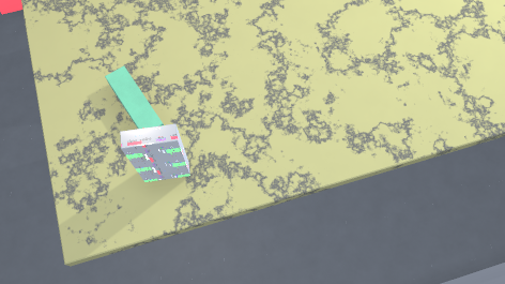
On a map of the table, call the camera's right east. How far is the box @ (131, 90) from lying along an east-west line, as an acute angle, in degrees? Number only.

55

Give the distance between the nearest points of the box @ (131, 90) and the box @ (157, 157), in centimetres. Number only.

4.7

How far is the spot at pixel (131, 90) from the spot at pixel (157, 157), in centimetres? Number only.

18.7

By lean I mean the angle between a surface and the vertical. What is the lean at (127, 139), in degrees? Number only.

90

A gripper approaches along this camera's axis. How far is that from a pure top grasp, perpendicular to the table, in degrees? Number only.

23

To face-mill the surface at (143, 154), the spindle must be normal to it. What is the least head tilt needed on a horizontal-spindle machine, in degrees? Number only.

0

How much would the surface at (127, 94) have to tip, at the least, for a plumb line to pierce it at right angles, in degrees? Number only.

0

